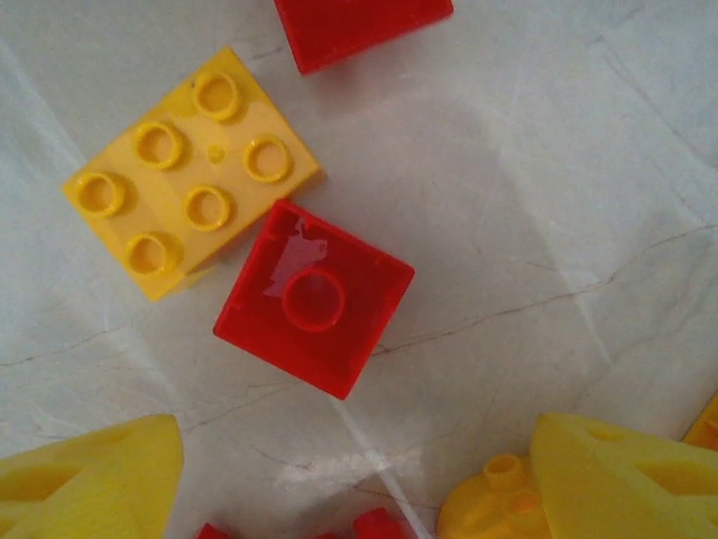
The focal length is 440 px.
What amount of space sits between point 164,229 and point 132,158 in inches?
0.63

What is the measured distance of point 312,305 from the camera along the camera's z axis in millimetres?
93

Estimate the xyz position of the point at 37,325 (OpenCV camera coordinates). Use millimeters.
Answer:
(-84, 14, 117)

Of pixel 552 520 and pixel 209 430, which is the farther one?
pixel 209 430

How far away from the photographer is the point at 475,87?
0.107m

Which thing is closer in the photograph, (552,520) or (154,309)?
(552,520)

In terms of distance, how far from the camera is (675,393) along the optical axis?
11.4 centimetres

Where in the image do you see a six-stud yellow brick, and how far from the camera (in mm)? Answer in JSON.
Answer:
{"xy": [185, 168], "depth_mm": 91}

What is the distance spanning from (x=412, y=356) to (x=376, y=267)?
0.117 feet

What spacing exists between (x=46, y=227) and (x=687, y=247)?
164 millimetres

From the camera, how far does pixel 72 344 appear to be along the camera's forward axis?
0.384ft

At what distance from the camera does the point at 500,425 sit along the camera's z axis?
0.117 metres

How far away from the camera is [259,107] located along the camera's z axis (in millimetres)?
89

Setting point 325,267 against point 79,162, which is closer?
point 325,267

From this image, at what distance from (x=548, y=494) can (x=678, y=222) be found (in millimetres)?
74

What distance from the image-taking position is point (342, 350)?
0.092 metres

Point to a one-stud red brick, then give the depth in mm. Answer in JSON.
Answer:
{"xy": [315, 297], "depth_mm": 93}

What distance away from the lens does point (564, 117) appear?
107 millimetres

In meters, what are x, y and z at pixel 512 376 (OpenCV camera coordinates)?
(0.042, 0.028, 0.115)
